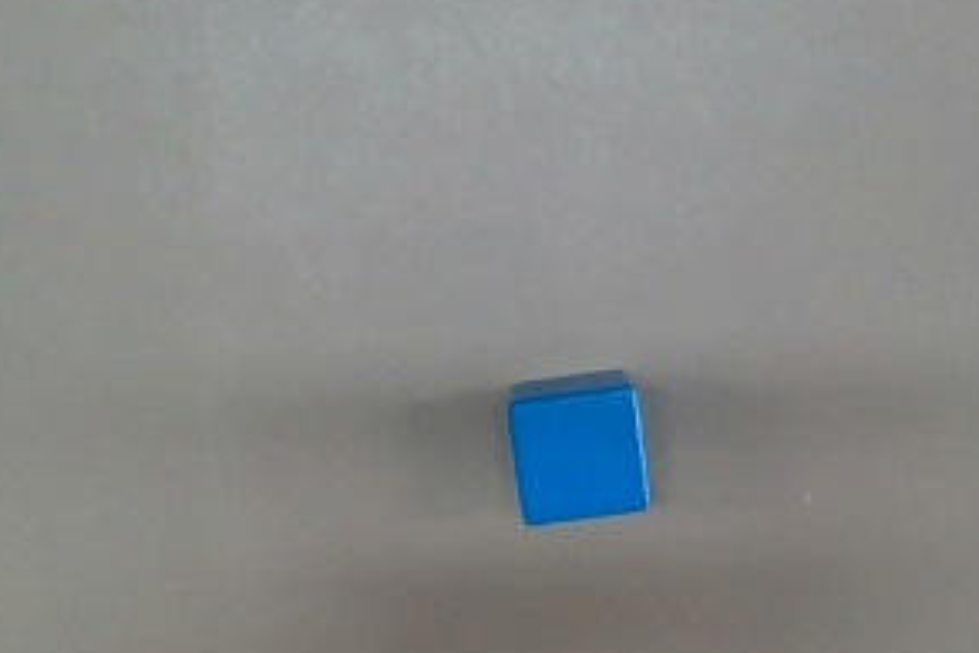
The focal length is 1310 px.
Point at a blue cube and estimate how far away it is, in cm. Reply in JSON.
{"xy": [576, 445], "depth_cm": 50.3}
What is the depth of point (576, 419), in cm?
50.1
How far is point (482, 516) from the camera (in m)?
0.555
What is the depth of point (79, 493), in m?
0.555
